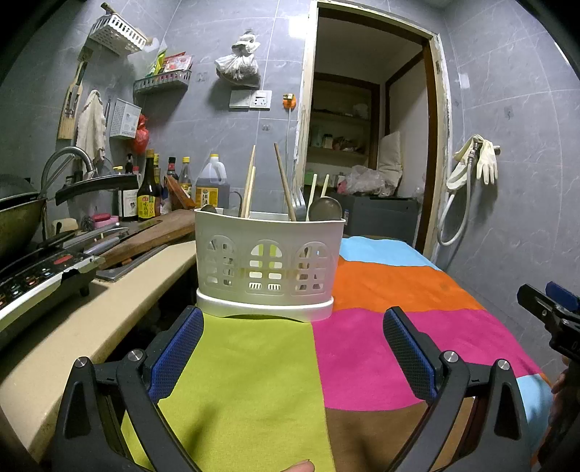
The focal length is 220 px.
> Tell me the x, y and z of the doorway as seen from the camera, in cm, with x right, y down, z forward.
(94.8, -130.3, 169.6)
